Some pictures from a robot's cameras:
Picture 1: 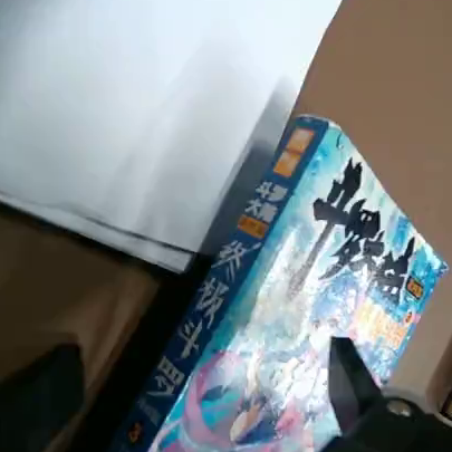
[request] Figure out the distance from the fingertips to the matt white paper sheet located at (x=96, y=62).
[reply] 4.0 inches
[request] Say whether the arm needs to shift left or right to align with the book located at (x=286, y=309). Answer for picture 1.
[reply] Right
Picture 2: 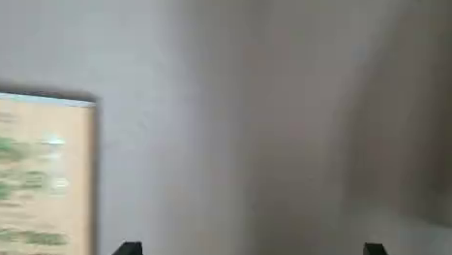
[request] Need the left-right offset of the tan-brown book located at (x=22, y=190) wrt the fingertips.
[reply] 10.0 inches to the left
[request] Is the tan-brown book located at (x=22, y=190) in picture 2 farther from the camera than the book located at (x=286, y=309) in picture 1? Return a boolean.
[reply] True
